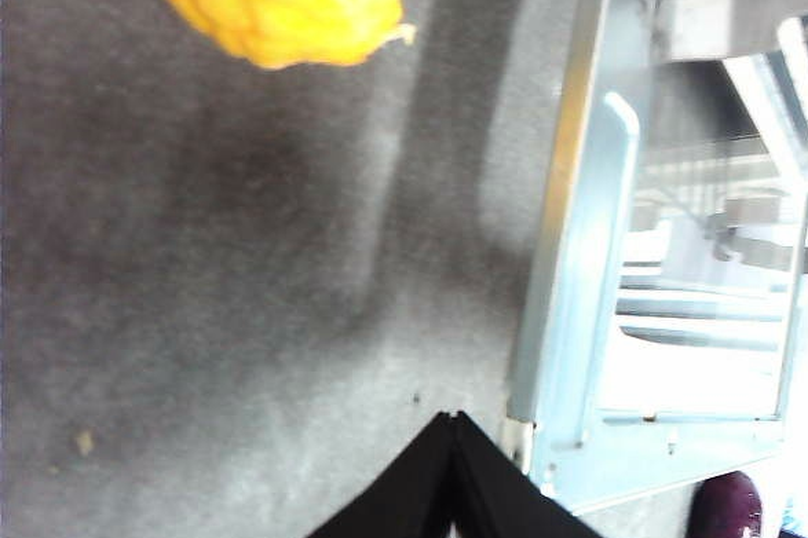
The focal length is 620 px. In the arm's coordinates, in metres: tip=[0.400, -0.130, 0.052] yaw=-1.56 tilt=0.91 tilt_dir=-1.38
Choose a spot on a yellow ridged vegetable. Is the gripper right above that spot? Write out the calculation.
Yellow ridged vegetable: pixel (277, 22)
Spot straight below the gripper: (315, 408)
Offset right in the picture ≈ -0.027 m
Offset up in the picture ≈ 0.076 m
Picture right, in the arm's axes = (cos(yaw), sin(yaw)) = (cos(-1.56), sin(-1.56)) = (0.011, -1.000)
Picture up, in the arm's axes = (-sin(yaw), cos(yaw)) = (1.000, 0.011)
Move = offset right · picture right + offset up · picture up = -0.027 · (0.011, -1.000) + 0.076 · (1.000, 0.011) = (0.076, 0.028) m
Target = tip + move = (0.400, -0.130) + (0.076, 0.028) = (0.476, -0.102) m
Distance to move = √(0.076² + 0.028²) = 0.081 m
Lined up (within 0.02 m)? 0.081 ≥ 0.02, so no
